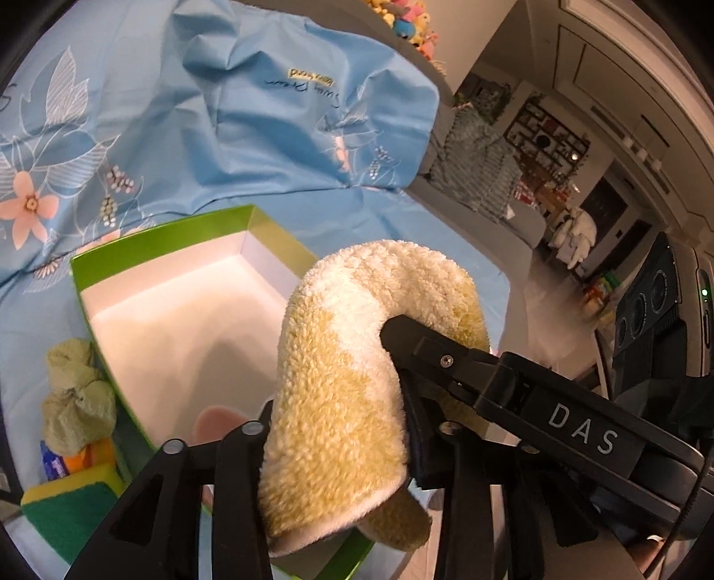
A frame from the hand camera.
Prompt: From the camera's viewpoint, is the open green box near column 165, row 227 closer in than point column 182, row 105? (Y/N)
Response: Y

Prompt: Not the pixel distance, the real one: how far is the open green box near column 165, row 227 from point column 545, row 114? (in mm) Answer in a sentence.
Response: The straight-line distance between the open green box near column 165, row 227 and point column 545, row 114 is 4838 millimeters.

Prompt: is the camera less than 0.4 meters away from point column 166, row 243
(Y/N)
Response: Y

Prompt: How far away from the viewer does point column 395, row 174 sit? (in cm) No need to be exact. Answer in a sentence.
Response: Relative to the camera, point column 395, row 174 sits at a depth of 61 centimeters.

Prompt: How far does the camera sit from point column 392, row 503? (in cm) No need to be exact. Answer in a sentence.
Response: Point column 392, row 503 is at a depth of 8 centimeters.

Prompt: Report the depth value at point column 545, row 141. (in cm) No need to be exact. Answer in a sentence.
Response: The range from the camera to point column 545, row 141 is 284 centimeters.

